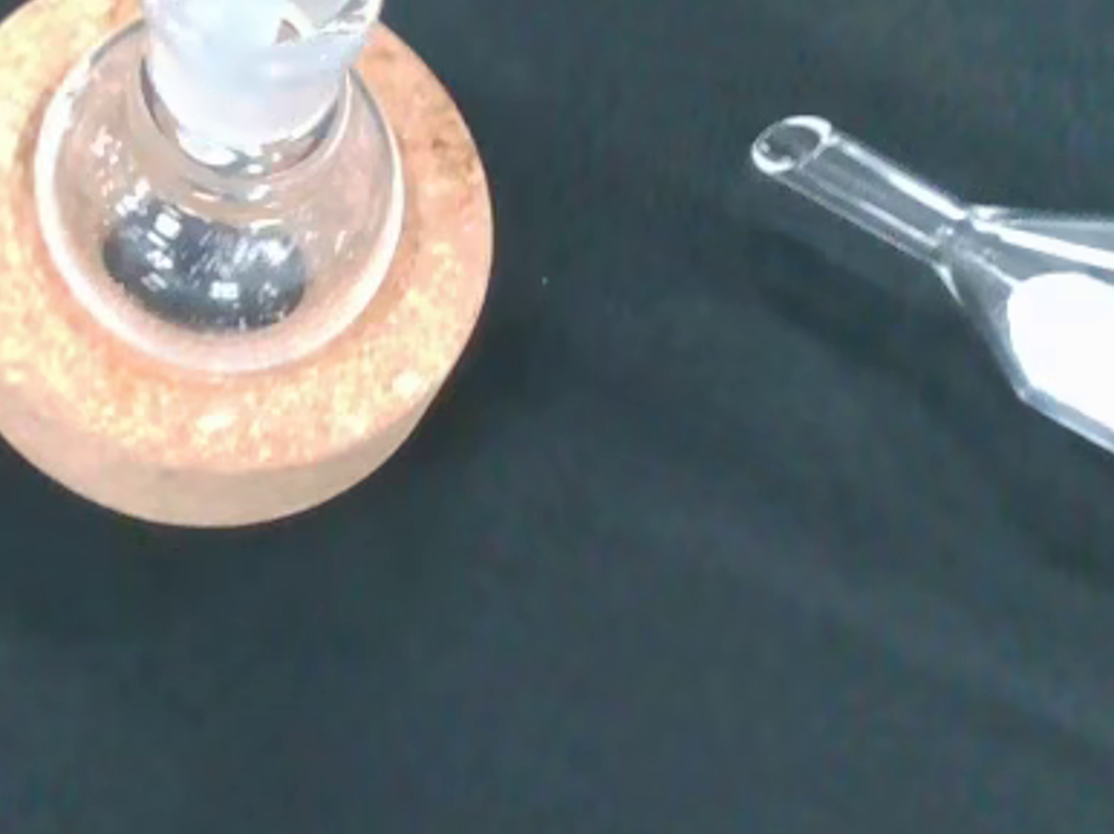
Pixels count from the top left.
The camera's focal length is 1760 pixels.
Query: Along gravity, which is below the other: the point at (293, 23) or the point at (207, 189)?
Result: the point at (207, 189)
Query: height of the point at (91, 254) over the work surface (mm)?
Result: about 31 mm
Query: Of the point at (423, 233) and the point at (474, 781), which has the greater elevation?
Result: the point at (423, 233)
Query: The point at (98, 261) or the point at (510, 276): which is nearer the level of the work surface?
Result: the point at (510, 276)
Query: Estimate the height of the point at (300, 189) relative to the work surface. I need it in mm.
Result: about 45 mm
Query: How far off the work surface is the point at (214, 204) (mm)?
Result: about 44 mm
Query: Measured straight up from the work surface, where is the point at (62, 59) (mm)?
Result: about 29 mm
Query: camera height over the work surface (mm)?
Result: about 256 mm
